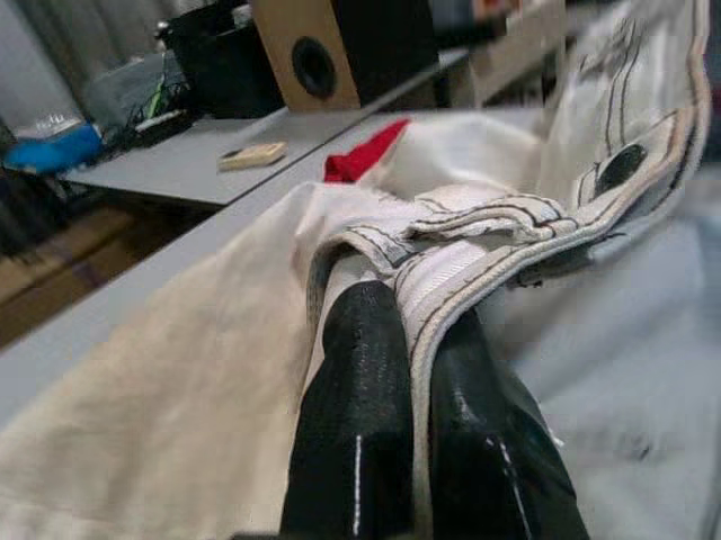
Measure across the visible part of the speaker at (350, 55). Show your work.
Real span ≈ 32.2 cm
Opposite edges: (268, 55), (436, 55)
Apparent span = 436 - 268 = 168 px
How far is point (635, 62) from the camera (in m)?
0.132
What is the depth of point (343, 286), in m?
0.102
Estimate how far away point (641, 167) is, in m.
0.095
